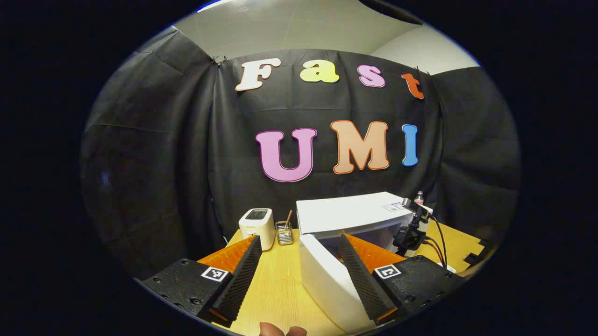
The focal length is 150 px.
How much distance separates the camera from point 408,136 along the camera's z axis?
2.304 feet

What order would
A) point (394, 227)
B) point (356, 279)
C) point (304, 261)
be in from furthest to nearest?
point (394, 227), point (304, 261), point (356, 279)

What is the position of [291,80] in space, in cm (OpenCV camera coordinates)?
(-4.2, -58.2, 68.7)

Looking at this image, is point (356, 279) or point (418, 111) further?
point (418, 111)

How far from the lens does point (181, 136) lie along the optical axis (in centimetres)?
50.3

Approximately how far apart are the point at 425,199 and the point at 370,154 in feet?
1.71

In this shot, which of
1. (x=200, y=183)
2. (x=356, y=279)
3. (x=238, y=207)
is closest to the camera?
(x=356, y=279)

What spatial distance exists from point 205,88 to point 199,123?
268 millimetres

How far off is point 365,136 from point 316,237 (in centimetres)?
63.3

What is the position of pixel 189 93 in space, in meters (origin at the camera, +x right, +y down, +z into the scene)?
(-0.559, -0.459, 0.506)

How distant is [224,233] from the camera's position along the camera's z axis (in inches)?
29.42

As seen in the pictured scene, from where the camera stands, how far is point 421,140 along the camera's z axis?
71.2cm

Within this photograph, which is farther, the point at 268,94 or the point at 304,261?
the point at 268,94

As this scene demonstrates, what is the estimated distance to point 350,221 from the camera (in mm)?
333

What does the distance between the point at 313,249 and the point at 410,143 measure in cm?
88.8

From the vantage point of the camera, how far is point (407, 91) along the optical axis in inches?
26.51

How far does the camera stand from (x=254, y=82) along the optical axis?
690 mm

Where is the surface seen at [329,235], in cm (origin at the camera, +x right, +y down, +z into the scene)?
(6.9, 16.5, 30.5)

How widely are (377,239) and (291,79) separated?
949 mm

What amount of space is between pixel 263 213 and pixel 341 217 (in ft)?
1.13

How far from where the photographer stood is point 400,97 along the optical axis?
0.68 metres

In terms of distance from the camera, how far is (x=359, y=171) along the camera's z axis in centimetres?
73.5

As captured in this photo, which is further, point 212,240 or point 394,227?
point 212,240
